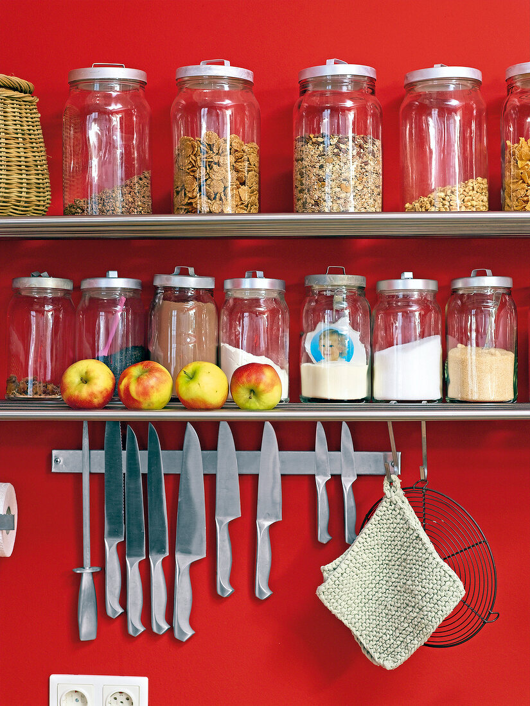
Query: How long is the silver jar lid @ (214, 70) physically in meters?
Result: Best guess, 0.11 metres.
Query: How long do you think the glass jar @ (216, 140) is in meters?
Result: Roughly 0.22 metres.
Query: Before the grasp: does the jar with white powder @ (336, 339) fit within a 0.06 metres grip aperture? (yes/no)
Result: No.
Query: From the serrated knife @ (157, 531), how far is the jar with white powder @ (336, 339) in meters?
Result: Around 0.43 metres, point to point.
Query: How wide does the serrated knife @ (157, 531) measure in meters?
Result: roughly 0.03 metres
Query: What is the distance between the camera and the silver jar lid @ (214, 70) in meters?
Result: It's 1.47 metres away.
